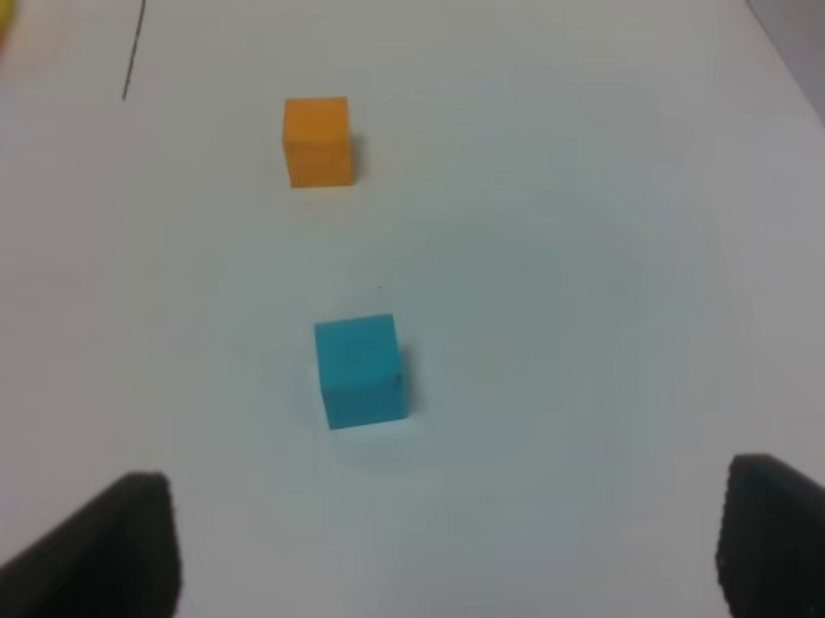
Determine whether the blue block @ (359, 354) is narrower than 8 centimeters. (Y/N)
Y.
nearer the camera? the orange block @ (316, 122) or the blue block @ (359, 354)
The blue block is nearer.
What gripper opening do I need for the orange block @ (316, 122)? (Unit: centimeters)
roughly 4.0 centimeters
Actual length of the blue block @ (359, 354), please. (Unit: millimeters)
I'd guess 54 millimeters.
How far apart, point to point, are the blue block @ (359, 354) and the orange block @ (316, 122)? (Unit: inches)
Best guess: 7.2 inches.
